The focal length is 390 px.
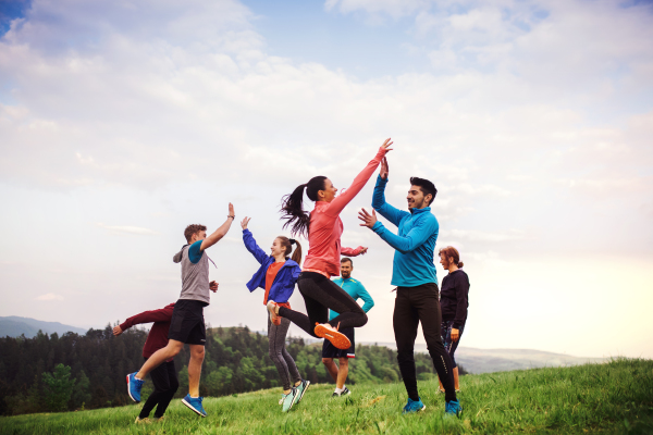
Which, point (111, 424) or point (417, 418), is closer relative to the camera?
point (417, 418)

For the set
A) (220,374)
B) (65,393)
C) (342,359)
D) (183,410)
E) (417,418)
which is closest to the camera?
(417,418)

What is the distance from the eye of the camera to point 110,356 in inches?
2132

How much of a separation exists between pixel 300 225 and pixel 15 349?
65082 millimetres

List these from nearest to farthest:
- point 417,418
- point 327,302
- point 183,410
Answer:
point 417,418 < point 327,302 < point 183,410

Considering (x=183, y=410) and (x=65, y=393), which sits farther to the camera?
(x=65, y=393)

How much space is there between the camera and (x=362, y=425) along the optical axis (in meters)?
4.39

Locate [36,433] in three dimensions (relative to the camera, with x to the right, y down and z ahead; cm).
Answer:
(-407, 303, 549)

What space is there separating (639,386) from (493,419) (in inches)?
94.3

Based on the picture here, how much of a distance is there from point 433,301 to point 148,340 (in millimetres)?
4634

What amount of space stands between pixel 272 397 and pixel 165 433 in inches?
193

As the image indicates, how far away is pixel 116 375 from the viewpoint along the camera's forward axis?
172ft

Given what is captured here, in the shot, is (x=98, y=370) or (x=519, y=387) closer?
(x=519, y=387)

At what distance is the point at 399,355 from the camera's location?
512 centimetres

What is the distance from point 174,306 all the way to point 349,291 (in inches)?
158

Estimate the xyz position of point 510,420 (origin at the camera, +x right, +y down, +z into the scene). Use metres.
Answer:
(1.93, 2.12, 4.09)

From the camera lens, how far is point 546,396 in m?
5.02

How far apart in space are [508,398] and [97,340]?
6323 cm

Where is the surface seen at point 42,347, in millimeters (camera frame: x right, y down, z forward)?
(-38557, 17687, 53219)

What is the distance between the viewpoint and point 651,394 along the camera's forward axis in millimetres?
4551

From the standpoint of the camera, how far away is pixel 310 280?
17.4 ft

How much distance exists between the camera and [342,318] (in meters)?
5.29

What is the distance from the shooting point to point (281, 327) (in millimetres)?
7668
